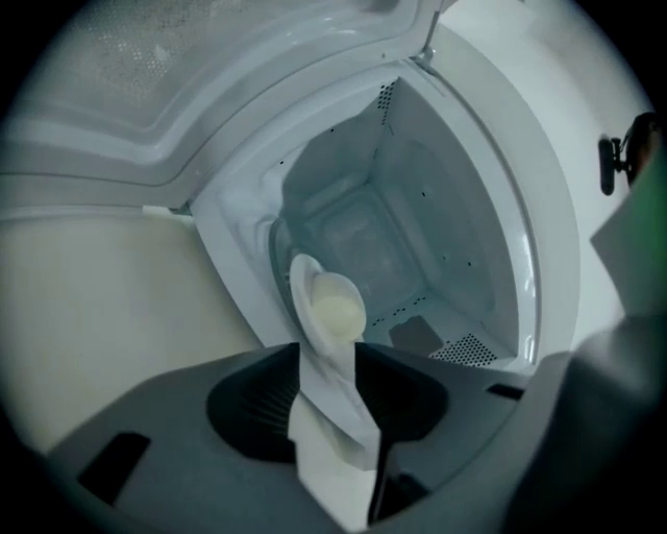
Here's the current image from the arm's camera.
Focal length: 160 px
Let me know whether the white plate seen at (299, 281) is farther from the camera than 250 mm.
No.
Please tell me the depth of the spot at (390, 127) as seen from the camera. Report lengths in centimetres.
12.7 cm.
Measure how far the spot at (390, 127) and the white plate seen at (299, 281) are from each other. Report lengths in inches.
7.1 in.
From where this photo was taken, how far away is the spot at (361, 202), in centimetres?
31.9 cm.
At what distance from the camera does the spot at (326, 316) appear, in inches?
5.6 in.
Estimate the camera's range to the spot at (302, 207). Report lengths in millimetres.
280 mm.
